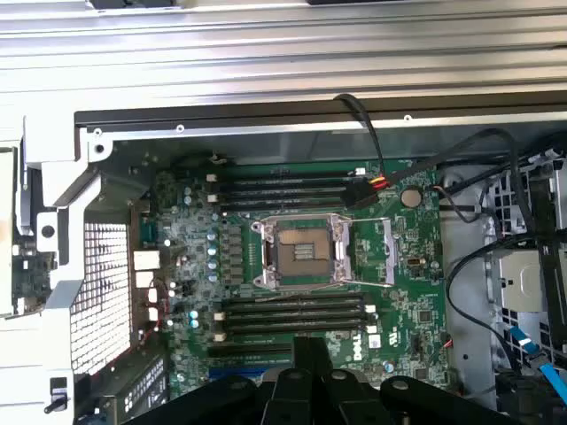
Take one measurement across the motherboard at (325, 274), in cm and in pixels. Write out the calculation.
Real span: about 28.8 cm
Edge pixels: (163, 281), (441, 270)
Apparent span = sqrt((441 - 163)^2 + (281 - 270)^2) = 278 px
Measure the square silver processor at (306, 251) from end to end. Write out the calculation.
Real span: about 8.6 cm
Edge pixels: (262, 254), (346, 250)
Apparent span = sqrt((346 - 262)^2 + (254 - 250)^2) = 84 px
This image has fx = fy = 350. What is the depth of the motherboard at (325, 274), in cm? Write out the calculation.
Distance from the camera = focal length * real span / apparent span = 350 * 28.8 / 278 = 36.3 cm
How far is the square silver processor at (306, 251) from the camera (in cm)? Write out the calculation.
Distance from the camera = focal length * real span / apparent span = 350 * 8.6 / 84 = 35.8 cm
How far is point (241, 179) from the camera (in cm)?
36.2
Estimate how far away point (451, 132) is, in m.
0.24
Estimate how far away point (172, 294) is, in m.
0.35
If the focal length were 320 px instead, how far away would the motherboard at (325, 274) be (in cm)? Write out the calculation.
Distance from the camera = focal length * real span / apparent span = 320 * 28.8 / 278 = 33.2 cm
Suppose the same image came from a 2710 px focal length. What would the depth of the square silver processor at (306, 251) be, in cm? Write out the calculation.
Distance from the camera = focal length * real span / apparent span = 2710 * 8.6 / 84 = 277.5 cm
